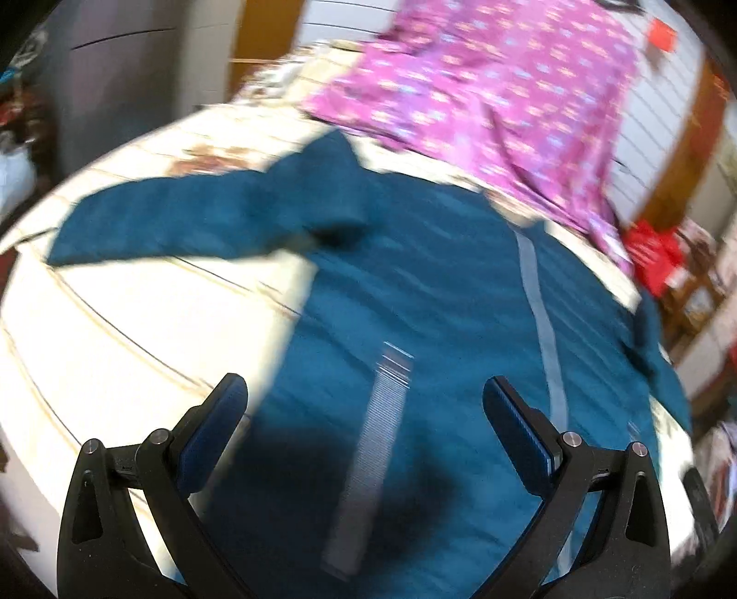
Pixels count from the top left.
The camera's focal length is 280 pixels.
The distance between the camera and the spot at pixel (577, 279) comes out to 40.5 cm.
The image puts the spot at pixel (310, 355) at a depth of 19.0 cm.
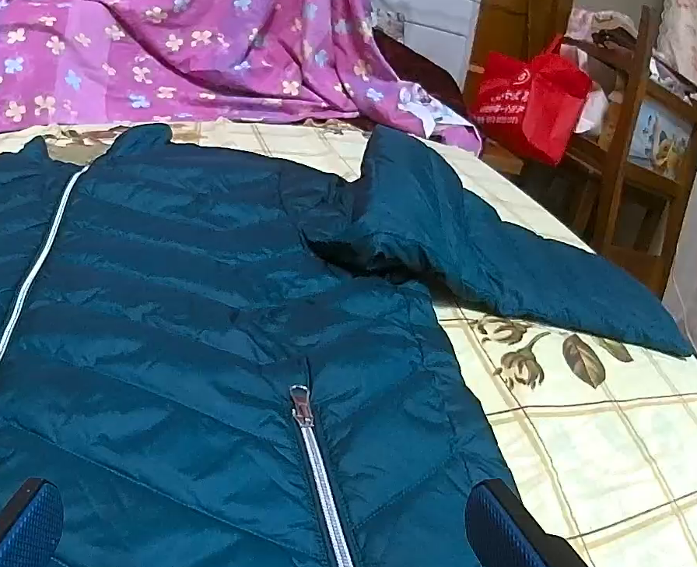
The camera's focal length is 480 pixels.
The distance between the camera and the spot at pixel (178, 311) comes out to 27.9 cm.
The image puts the spot at pixel (68, 24) at a depth of 72.6 cm.
